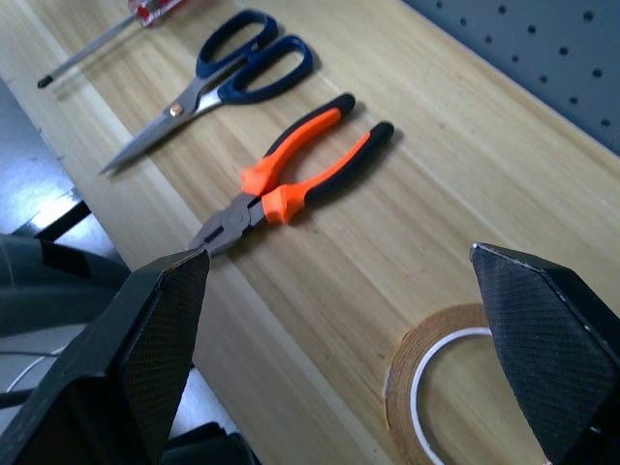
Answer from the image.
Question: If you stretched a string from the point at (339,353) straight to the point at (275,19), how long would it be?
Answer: Approximately 25.5 centimetres

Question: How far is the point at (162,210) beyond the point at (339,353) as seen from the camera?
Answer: Approximately 4.3 centimetres

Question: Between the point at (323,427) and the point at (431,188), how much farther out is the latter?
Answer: Approximately 4.0 centimetres

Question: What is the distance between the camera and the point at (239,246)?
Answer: Approximately 23.4 centimetres

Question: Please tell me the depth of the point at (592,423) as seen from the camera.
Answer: Approximately 6.2 centimetres

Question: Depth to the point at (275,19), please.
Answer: Approximately 30.0 centimetres

